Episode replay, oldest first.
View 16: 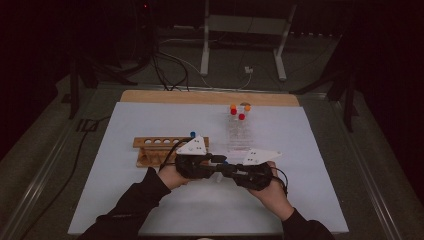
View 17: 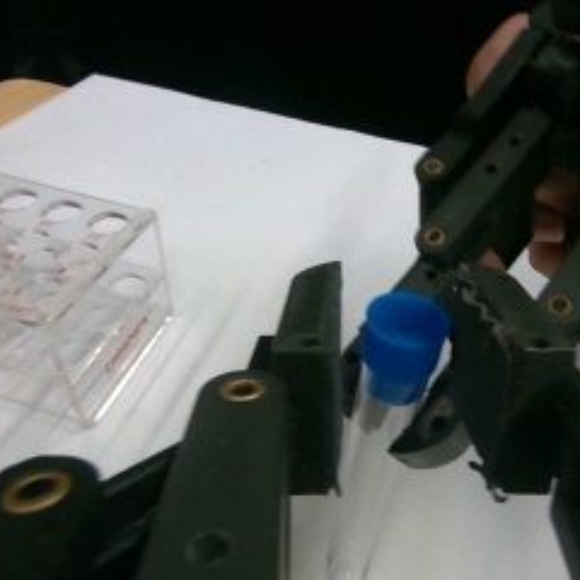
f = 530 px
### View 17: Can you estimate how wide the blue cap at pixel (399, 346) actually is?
approx. 0.6 inches

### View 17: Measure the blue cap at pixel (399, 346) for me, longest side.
approx. 0.9 inches

